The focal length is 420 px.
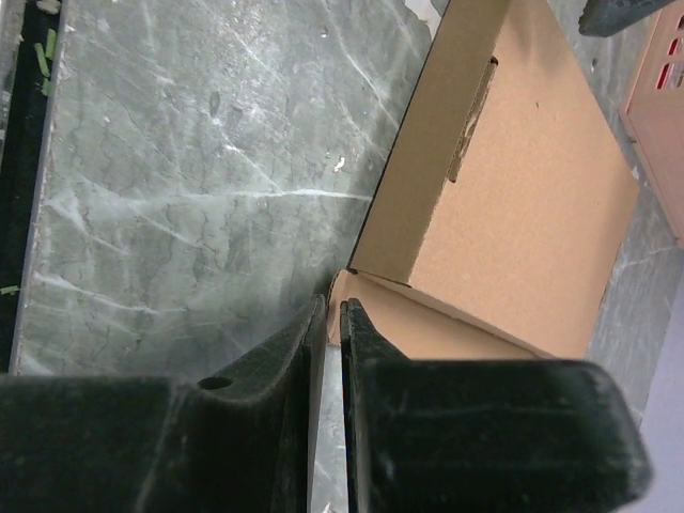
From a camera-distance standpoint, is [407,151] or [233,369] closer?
[233,369]

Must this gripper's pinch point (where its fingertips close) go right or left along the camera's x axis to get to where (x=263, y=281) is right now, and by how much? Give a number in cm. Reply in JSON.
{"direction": "left", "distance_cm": 2.7}

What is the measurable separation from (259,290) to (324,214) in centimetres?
3.7

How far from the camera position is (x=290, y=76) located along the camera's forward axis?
0.138 meters

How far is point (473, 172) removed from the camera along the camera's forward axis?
0.522 feet

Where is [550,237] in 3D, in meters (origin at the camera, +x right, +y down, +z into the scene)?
(0.102, -0.008, 0.211)

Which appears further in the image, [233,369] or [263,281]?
[263,281]

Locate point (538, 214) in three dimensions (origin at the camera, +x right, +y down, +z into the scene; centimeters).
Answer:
(8.9, -1.9, 19.8)

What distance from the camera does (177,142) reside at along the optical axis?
11.9cm

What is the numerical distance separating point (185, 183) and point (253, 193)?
22 mm

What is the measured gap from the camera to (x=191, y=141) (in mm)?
122

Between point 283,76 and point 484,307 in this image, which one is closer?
point 283,76

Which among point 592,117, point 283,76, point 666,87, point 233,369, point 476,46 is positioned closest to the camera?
point 233,369

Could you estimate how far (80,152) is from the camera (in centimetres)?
10.5

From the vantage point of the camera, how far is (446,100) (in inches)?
6.28

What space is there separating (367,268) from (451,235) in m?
0.034

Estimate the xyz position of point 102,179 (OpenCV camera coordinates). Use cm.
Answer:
(-6.5, -1.9, 10.9)

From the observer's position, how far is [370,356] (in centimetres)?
9.1

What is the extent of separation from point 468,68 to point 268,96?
0.253 feet

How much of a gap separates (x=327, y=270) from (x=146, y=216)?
69mm

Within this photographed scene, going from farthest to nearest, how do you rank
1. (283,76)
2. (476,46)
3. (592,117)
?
(592,117), (476,46), (283,76)

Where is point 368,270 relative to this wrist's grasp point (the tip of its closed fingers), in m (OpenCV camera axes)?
(0.010, -0.010, 0.008)

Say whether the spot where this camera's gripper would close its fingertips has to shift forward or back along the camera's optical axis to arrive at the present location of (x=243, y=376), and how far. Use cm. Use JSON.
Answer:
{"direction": "back", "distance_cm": 6.8}

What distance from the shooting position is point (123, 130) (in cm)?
11.0

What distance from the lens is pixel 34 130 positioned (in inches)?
3.91

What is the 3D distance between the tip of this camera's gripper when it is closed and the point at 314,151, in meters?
0.054

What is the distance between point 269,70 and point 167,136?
0.130 ft
